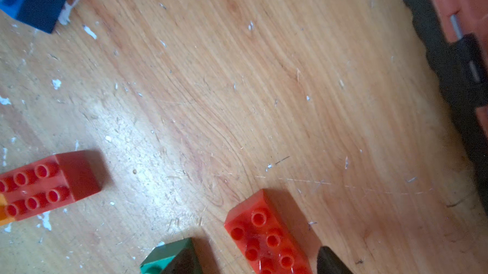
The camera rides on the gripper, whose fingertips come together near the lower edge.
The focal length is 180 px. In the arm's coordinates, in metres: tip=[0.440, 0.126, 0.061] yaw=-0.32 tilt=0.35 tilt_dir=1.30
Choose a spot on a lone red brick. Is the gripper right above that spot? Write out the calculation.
Lone red brick: at (269, 245)
Where the gripper would land: (257, 232)
Error right in the picture ≈ 0.007 m
Error up in the picture ≈ -0.006 m
Picture right, in the arm's axes = (cos(yaw), sin(yaw)) = (cos(-0.32), sin(-0.32)) = (0.949, -0.315)
Picture up, in the arm's axes = (-sin(yaw), cos(yaw)) = (0.315, 0.949)
Move = error right × picture right + error up × picture up = 0.007 × (0.949, -0.315) + (-0.006) × (0.315, 0.949) = (0.005, -0.008) m
New position = tip + move = (0.440, 0.126) + (0.005, -0.008) = (0.445, 0.118) m
Distance to move = √(0.005² + (-0.008)²) = 0.009 m
Lined up (within 0.02 m)? 0.009 < 0.02, so yes
